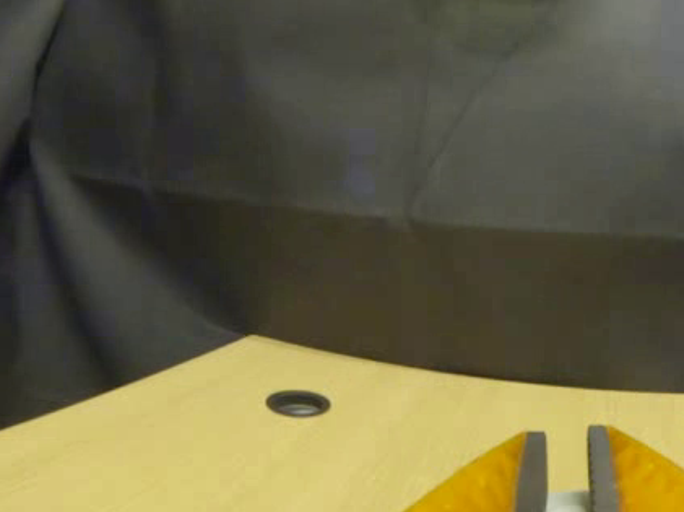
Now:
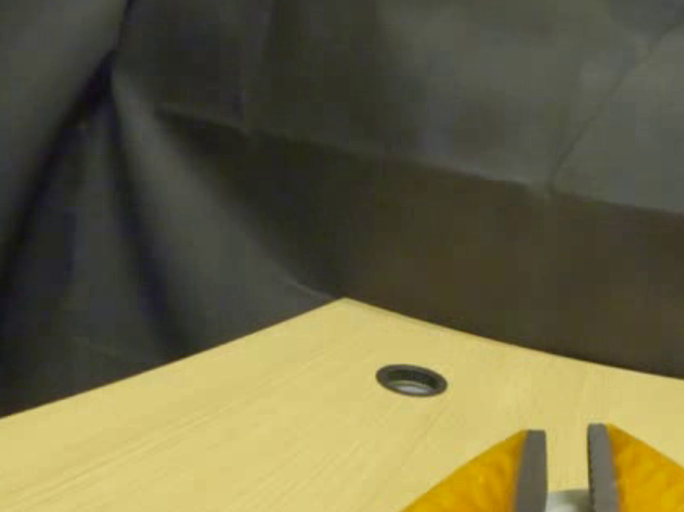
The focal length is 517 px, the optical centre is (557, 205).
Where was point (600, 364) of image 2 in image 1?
[486, 378]
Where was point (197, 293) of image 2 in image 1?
[125, 340]
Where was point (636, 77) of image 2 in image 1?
[480, 102]
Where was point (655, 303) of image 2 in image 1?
[528, 316]
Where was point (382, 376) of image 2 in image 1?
[272, 401]
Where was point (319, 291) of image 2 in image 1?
[229, 330]
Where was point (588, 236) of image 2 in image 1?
[453, 259]
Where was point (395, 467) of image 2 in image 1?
[272, 480]
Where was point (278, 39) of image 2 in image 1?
[164, 100]
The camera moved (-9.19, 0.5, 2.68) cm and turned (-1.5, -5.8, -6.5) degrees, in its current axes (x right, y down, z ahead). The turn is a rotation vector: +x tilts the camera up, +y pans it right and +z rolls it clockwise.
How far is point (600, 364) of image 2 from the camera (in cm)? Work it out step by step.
Match in image 1: (486, 378)
Lens distortion: too large to triangulate
Depth ≈ 54.2 cm
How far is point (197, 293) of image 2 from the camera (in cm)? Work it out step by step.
Match in image 1: (125, 340)
Lens distortion: too large to triangulate
Depth ≈ 51.6 cm
